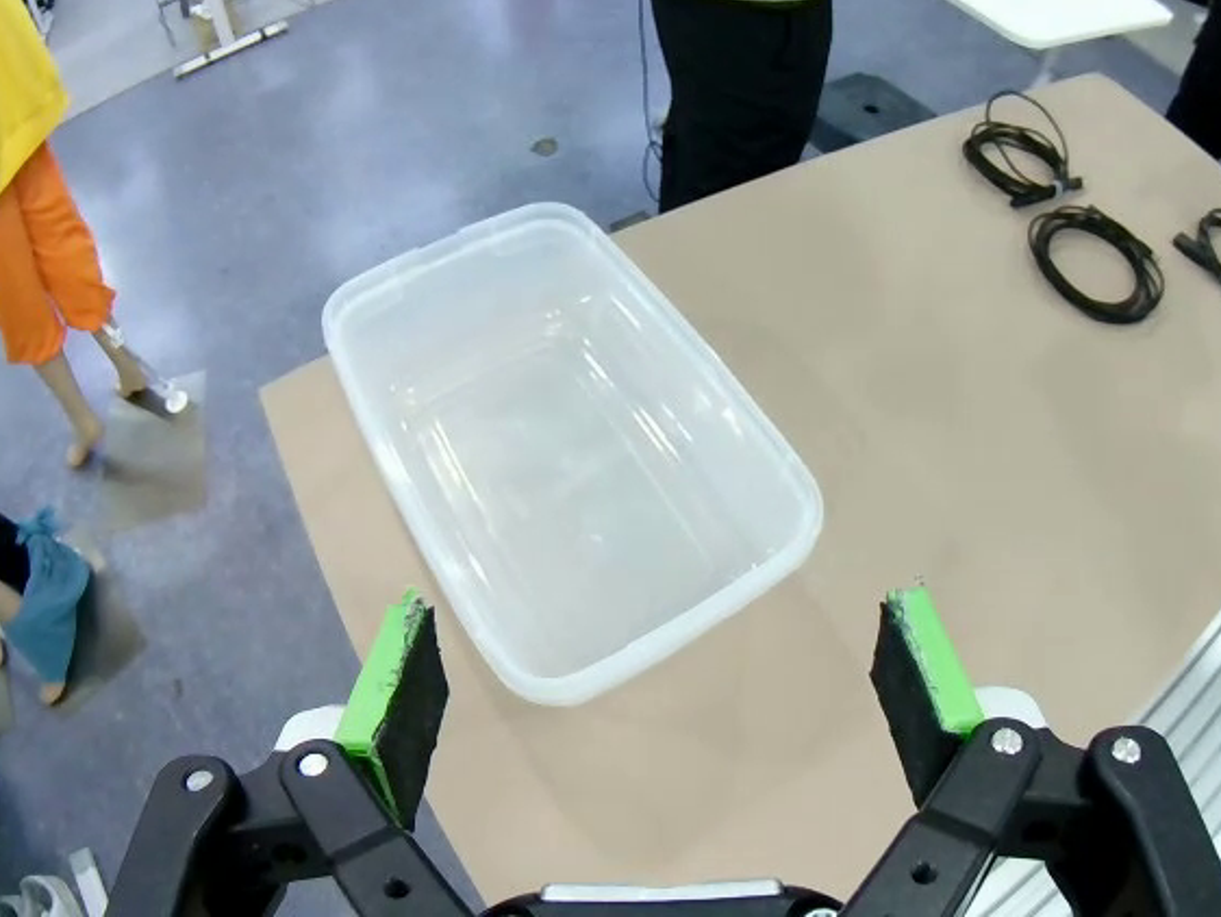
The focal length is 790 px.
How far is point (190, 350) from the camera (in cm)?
175.2
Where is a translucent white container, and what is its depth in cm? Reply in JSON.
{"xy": [598, 494], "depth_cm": 56.5}
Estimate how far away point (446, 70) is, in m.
2.416
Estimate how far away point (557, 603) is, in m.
0.520
